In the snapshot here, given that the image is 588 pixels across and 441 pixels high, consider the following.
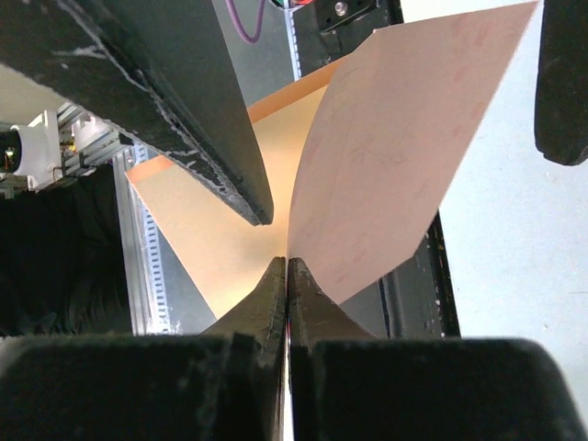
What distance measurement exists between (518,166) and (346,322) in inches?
12.66

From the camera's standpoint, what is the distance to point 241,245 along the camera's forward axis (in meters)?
0.14

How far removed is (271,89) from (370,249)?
15.37 inches

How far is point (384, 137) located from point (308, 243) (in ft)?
0.15

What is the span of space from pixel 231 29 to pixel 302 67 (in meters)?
0.15

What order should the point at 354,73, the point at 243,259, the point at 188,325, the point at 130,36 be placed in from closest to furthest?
the point at 130,36 < the point at 354,73 < the point at 243,259 < the point at 188,325

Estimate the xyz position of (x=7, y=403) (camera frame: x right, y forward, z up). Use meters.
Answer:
(-0.023, 0.031, -0.015)

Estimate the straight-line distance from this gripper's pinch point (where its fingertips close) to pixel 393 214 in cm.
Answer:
4.6

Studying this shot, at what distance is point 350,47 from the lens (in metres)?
0.44

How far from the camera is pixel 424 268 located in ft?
1.29

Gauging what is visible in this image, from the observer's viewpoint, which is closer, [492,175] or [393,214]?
[393,214]

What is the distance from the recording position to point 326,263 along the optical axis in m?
0.16

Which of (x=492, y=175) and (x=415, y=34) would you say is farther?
(x=492, y=175)

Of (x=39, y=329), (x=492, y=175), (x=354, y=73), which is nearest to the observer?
(x=354, y=73)

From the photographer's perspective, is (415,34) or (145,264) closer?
(415,34)

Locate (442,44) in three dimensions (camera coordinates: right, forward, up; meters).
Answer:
(0.045, 0.119, 0.053)

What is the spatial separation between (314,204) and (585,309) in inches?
11.79

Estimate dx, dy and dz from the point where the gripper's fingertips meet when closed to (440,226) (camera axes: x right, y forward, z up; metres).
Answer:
(0.144, 0.238, 0.012)

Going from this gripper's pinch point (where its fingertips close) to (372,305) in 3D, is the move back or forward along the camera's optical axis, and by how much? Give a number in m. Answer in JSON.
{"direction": "forward", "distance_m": 0.278}

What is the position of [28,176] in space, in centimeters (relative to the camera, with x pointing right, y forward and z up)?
(-59.8, 88.3, 9.8)

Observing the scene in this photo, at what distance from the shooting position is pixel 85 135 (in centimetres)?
82.5

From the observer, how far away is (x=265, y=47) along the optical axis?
51.5cm

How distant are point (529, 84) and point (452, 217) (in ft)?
0.43

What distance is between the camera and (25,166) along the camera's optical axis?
84.1cm

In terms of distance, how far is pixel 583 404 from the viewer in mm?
318

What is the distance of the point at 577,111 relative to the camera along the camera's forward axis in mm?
83

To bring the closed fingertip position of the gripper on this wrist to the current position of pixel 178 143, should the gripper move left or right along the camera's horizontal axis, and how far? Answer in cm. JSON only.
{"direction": "left", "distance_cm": 1.9}
